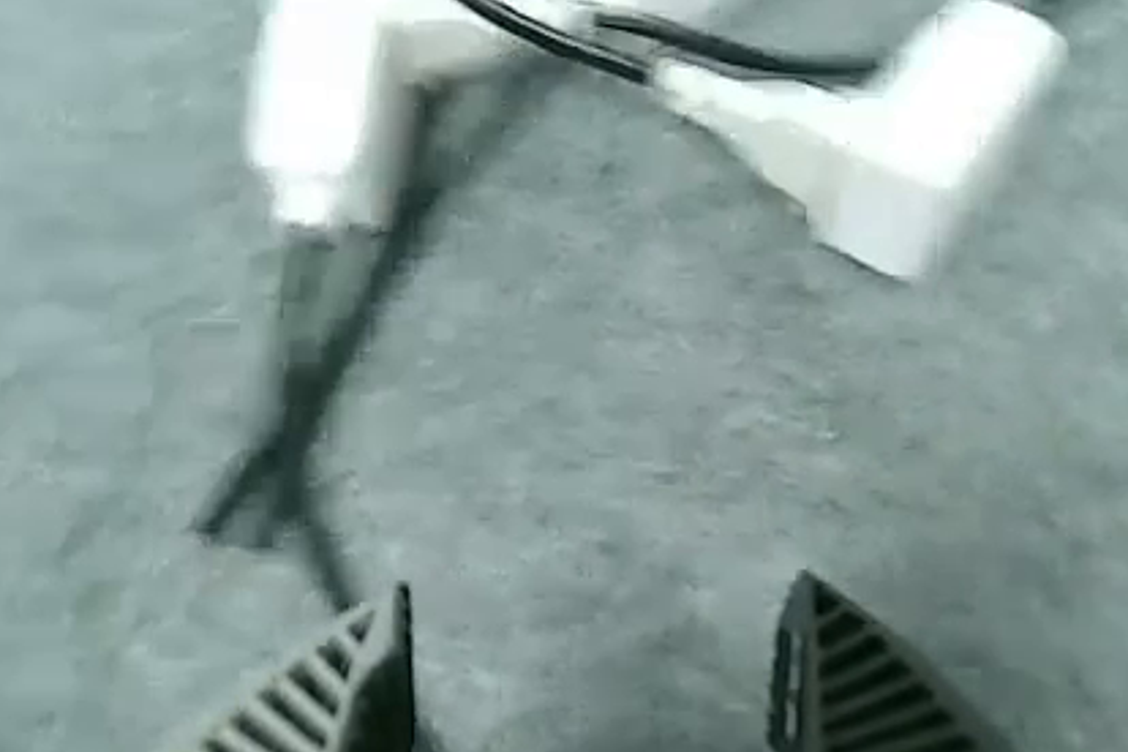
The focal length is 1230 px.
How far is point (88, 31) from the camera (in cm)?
30.1
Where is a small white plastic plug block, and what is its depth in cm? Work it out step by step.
Pixel: (935, 132)
Endpoints: (861, 260), (1004, 6)
Size in pixels = sqrt((1004 - 861)**2 + (260 - 6)**2) = 291 px
Actual size ~ 5.3 cm
Depth = focal length * actual size / size in pixels = 1230 * 5.3 / 291 = 22.4 cm
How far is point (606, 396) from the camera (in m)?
0.221
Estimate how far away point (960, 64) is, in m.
0.218
